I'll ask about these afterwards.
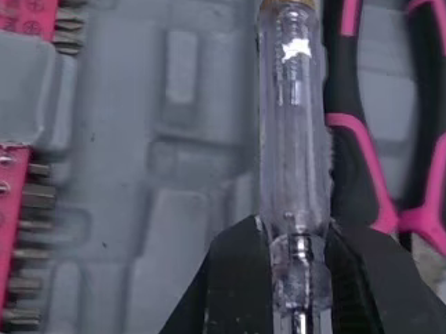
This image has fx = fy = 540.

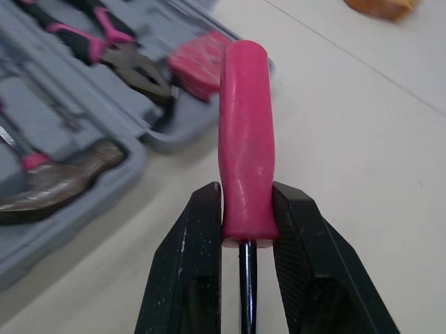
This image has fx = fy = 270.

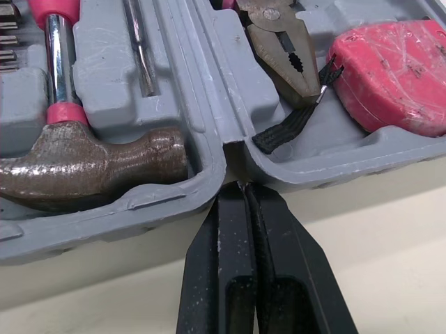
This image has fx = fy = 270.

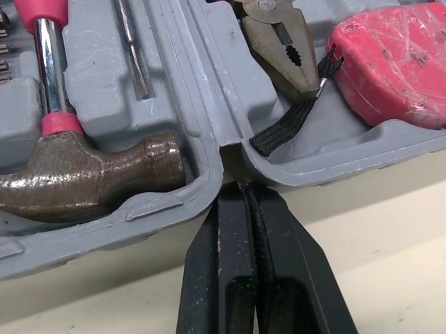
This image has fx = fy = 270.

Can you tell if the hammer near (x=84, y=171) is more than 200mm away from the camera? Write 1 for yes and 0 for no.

0

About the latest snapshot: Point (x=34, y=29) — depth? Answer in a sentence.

Along the camera's viewing axis, point (x=34, y=29) is 100mm out.

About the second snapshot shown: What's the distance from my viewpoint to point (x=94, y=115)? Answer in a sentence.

The z-distance from the camera to point (x=94, y=115) is 156mm.

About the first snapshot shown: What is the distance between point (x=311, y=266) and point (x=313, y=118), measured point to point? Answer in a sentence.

Point (x=311, y=266) and point (x=313, y=118) are 31mm apart.

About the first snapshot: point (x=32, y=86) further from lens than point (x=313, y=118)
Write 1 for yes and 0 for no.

1

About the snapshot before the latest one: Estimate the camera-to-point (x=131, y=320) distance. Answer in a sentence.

The camera is separated from point (x=131, y=320) by 83mm.

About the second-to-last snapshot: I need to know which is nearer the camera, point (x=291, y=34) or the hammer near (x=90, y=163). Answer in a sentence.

Between point (x=291, y=34) and the hammer near (x=90, y=163), the lens is nearest to the hammer near (x=90, y=163).

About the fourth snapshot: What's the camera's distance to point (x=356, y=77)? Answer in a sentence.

From the lens, point (x=356, y=77) is about 103mm away.

